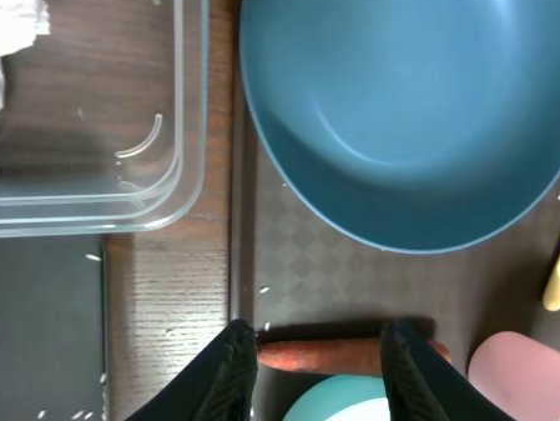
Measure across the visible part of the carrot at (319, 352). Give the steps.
Real span ≈ 1.9 cm
Edges: (319, 340), (319, 372)
Span in the image = 372 - 340 = 32 px
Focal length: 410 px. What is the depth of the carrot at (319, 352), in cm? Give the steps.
Depth = focal length * real span / span in the image = 410 * 1.9 / 32 = 24.3 cm
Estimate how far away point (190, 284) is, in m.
0.231
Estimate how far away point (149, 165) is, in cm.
21.5
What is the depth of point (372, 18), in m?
0.233
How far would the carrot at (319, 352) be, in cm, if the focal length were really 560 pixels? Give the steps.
Depth = focal length * real span / span in the image = 560 * 1.9 / 32 = 33.2 cm
